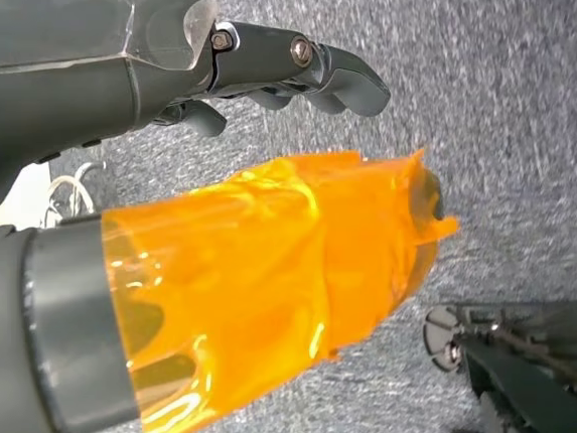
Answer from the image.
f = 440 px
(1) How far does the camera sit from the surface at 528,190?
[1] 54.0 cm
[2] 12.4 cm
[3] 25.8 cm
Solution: [1] 54.0 cm
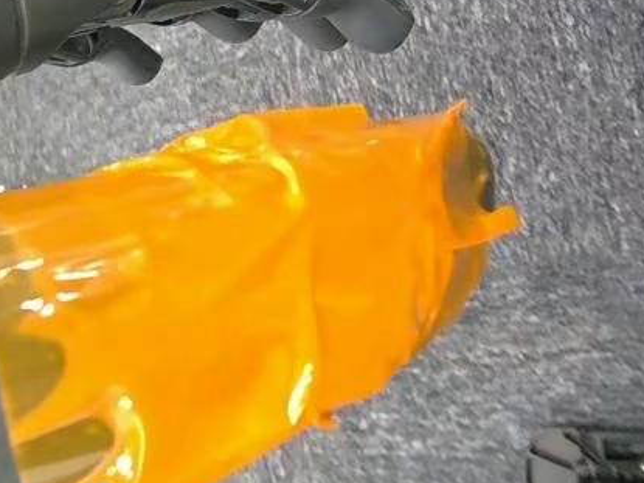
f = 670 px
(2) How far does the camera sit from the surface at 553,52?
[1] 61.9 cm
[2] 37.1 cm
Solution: [1] 61.9 cm
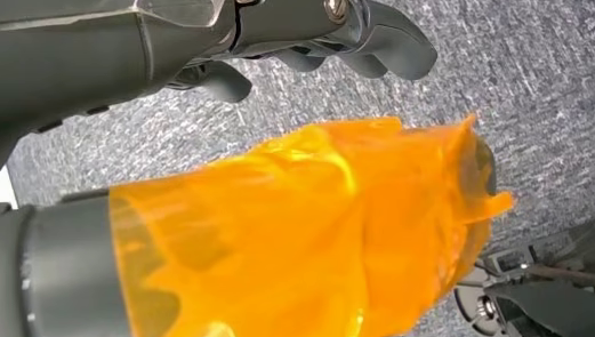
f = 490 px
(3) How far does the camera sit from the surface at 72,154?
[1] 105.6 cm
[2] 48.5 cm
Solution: [1] 105.6 cm
